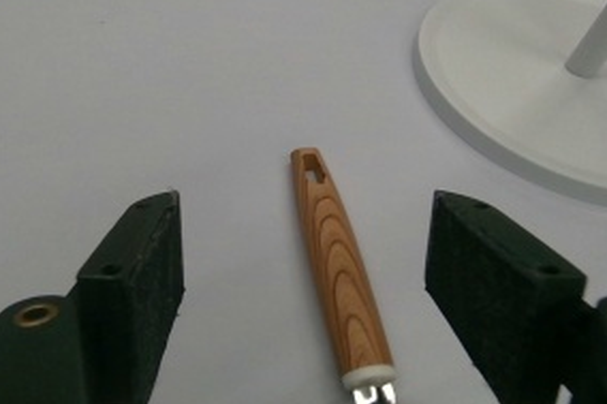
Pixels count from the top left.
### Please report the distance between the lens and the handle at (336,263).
approx. 19.4 cm

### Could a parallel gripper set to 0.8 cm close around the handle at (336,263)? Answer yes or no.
no

